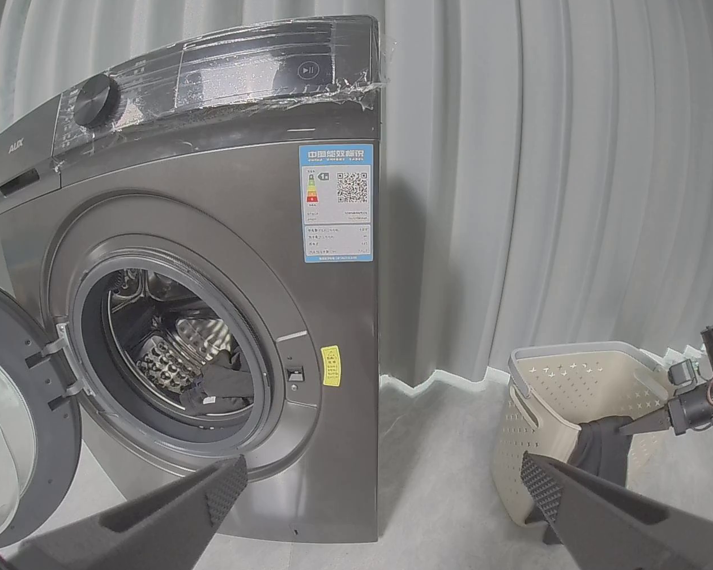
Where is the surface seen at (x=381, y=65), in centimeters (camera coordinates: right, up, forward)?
(1.9, 19.9, 23.2)

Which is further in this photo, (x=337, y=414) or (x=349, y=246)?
(x=337, y=414)

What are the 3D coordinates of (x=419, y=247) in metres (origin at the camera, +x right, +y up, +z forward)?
(0.176, 0.109, 0.819)

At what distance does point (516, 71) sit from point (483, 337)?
0.818 m

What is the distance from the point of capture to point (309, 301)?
30.0 cm

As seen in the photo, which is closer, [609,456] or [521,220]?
[609,456]

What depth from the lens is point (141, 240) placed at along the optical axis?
295mm

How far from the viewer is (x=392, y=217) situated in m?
0.850

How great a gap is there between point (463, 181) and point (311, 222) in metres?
0.712

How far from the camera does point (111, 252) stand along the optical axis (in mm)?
295

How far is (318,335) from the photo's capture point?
1.025 ft

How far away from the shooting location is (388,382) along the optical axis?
1.013 m

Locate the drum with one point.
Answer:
(174, 355)

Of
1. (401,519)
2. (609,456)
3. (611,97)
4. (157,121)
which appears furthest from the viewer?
(611,97)

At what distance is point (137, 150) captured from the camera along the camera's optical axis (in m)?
0.250

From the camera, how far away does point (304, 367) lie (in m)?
0.332

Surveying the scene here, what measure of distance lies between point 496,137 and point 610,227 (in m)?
0.566

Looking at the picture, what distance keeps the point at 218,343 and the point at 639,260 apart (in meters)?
1.463
